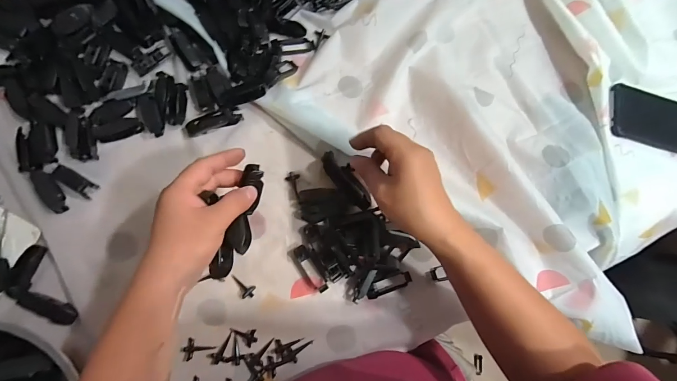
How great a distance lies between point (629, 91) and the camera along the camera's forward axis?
44.8 centimetres

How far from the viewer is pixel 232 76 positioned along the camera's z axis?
38.6 cm

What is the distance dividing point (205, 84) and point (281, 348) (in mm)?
312

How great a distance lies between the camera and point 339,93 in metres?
0.412

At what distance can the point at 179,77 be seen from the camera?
1.283ft

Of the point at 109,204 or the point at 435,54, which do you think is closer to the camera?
the point at 109,204

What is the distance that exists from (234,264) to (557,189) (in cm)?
40.3

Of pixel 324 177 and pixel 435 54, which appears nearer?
pixel 324 177

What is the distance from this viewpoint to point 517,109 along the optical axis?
0.438 metres

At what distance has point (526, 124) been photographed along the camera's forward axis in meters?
0.429

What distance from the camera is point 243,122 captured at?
39.8 centimetres

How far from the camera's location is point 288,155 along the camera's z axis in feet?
1.307

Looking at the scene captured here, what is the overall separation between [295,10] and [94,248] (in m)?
0.364

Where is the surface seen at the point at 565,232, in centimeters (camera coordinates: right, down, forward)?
(25.2, 4.7, 36.4)

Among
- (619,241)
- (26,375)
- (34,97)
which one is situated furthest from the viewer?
(619,241)

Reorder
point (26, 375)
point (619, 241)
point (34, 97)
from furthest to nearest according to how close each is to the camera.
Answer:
point (619, 241), point (34, 97), point (26, 375)

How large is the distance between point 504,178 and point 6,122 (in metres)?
0.565

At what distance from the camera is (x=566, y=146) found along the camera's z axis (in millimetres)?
418

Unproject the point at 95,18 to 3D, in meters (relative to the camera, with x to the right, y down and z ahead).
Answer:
(-0.266, -0.188, 0.358)

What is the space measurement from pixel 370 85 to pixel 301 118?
107 mm

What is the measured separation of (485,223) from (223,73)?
349mm

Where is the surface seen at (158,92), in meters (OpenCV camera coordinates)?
(-0.207, -0.112, 0.375)

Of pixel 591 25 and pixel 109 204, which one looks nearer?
pixel 109 204
